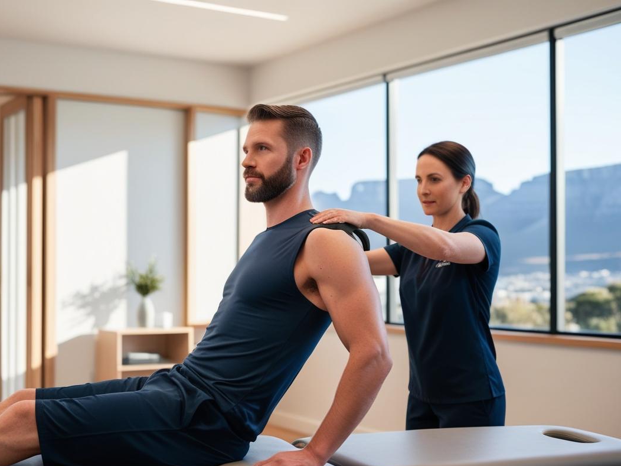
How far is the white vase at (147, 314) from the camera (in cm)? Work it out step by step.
Endpoints: (146, 296), (146, 328)
Real span ≈ 20.3 cm
Span in pixels = 328 - 296 = 32 px
Focal length ≈ 790 px
Depth = focal length * real span / span in pixels = 790 * 20.3 / 32 = 501.2 cm
